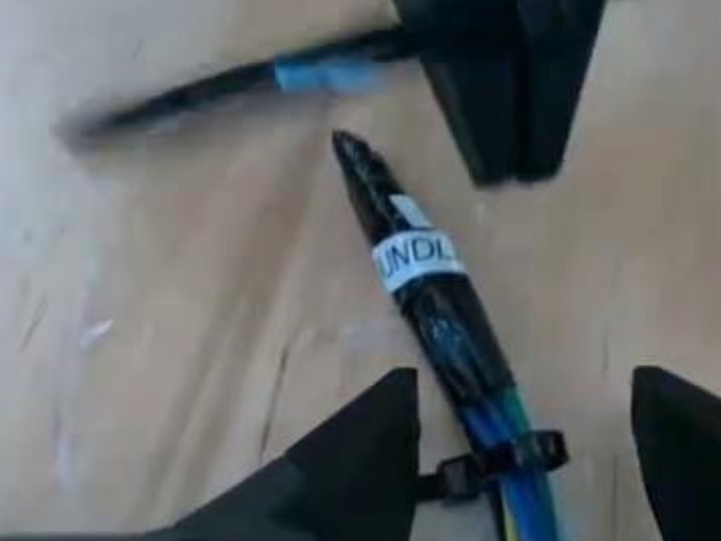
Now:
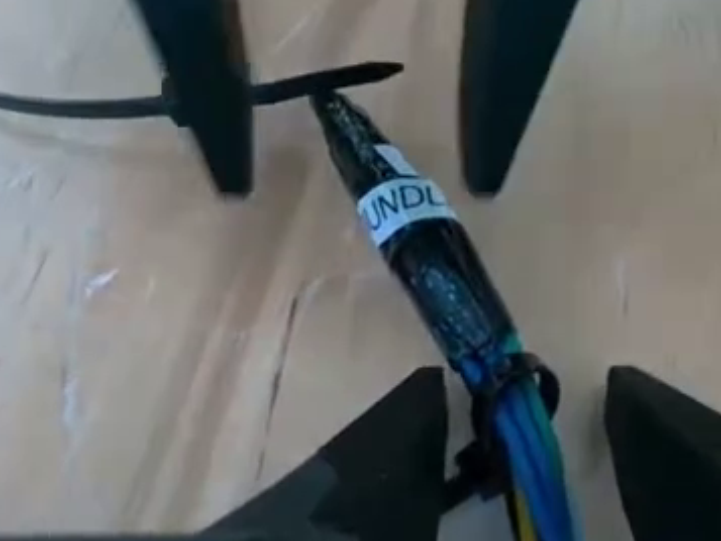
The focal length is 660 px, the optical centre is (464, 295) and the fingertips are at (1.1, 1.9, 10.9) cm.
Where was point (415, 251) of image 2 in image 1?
[424, 302]
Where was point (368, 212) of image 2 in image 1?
[382, 261]
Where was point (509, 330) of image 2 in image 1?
[509, 383]
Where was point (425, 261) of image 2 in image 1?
[433, 312]
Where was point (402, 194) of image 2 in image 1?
[414, 247]
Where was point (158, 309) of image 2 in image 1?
[154, 359]
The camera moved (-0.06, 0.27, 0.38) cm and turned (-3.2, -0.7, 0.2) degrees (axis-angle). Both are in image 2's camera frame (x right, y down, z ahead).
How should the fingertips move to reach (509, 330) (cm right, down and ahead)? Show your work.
In image 1: (509, 383)
Lens distortion: small
With the camera's turn undone = (509, 383) rotated by (3.2, 0.7, -0.2) degrees = (517, 346)
Parallax in y = 346 - 330 = 16 px
Pixels from centre = 346 - 295 = 51 px
Depth = (focal length · move down - pixels from centre · move ahead) / parallax = (660 · 0.27 - 51 · 0.38) / 16 = (178.2 - 19.38) / 16 = 158.82 / 16 = 9.9 cm
Right of the camera = (x - centre x) · depth / focal length = (509 - 464) · 9.9 / 660 = 0.7 cm
Down from the camera = (y - centre y) · depth / focal length = (330 - 295) · 9.9 / 660 = 0.5 cm
From the fingertips = (right, down, depth) - fingertips = (0.7, 0.5, 9.9) - (1.1, 1.9, 10.9) = (-0.4, -1.4, -1.0) cm
Between the fingers? maybe
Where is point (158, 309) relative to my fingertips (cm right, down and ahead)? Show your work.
In image 1: (154, 359)
Lens distortion: small
With the camera's turn undone = (154, 359) rotated by (3.2, 0.7, -0.2) degrees = (165, 323)
Parallax in y = 323 - 309 = 14 px
Pixels from centre = 323 - 295 = 28 px
Depth = (focal length · move down - pixels from centre · move ahead) / parallax = (660 · 0.27 - 28 · 0.38) / 14 = (178.2 - 10.64) / 14 = 167.56 / 14 = 12.0 cm
Right of the camera = (x - centre x) · depth / focal length = (158 - 464) · 12.0 / 660 = -5.6 cm
Down from the camera = (y - centre y) · depth / focal length = (309 - 295) · 12.0 / 660 = 0.3 cm
From the fingertips = (right, down, depth) - fingertips = (-5.6, 0.3, 12.0) - (1.1, 1.9, 10.9) = (-6.7, -1.6, 1.1) cm
Between the fingers? no
